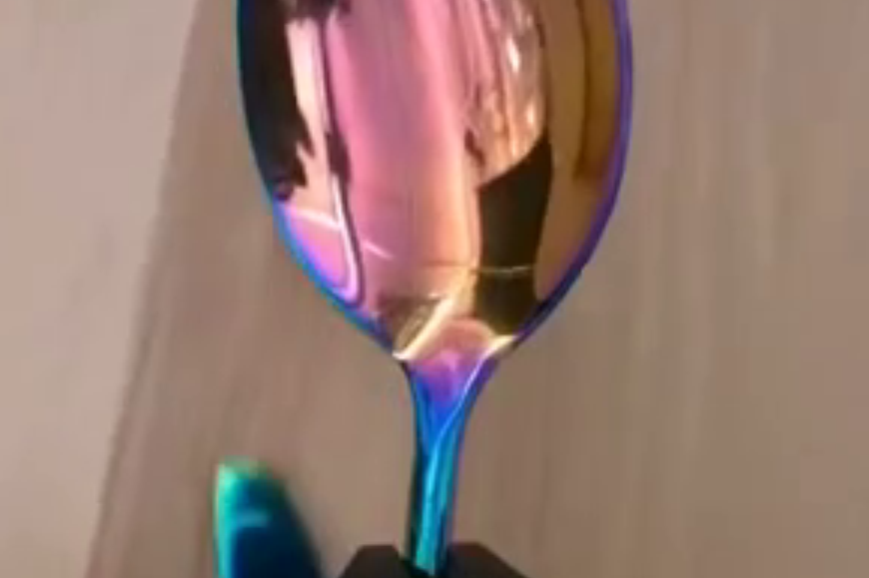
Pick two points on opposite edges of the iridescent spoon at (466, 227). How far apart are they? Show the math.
Real size ≈ 3.3 cm
Opposite edges: (283, 227), (600, 227)
Apparent size = 600 − 283 = 317 px
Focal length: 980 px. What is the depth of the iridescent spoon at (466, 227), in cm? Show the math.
Depth = focal length × real size / apparent size = 980 × 3.3 / 317 = 10.2 cm
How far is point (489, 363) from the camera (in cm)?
10.0
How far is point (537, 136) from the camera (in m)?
0.097
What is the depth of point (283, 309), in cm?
14.0
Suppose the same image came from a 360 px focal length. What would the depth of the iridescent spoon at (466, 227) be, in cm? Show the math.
Depth = focal length × real size / apparent size = 360 × 3.3 / 317 = 3.7 cm
